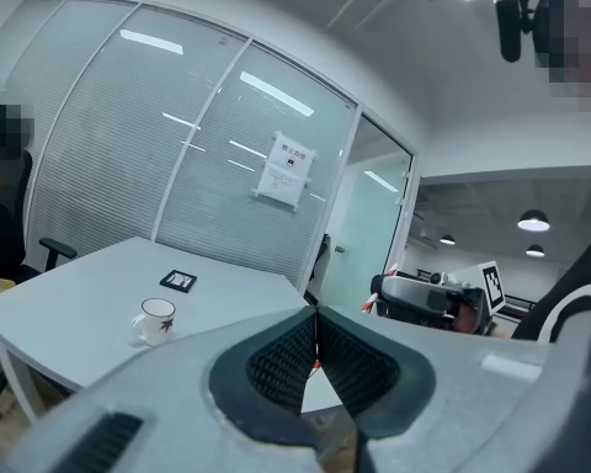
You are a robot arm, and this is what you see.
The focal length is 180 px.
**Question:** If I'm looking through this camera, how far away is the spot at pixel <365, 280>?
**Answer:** 199.8 cm

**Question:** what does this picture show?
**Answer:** it's a wide-angle gripper view of an office with a white table, a mug on it and glass partitions behind.

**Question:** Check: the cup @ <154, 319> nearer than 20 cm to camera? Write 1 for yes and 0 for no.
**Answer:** 0

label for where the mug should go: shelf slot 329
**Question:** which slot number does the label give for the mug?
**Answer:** the label says slot 329.

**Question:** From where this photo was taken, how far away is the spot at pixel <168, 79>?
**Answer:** 89.2 cm

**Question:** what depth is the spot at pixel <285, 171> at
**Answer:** 128.5 cm

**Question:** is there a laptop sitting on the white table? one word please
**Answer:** no

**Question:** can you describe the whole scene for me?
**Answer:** a dark two-fingered gripper is at the bottom of the view, in front of a white table with a white mug and a small black square with a white marking on it. behind the table are frosted glass partitions with a paper sign taped up, and an office chair is on the left. on the right, someone seems to be holding another device with a black and white marker on it, with dome-shaped ceiling lamps in the background.

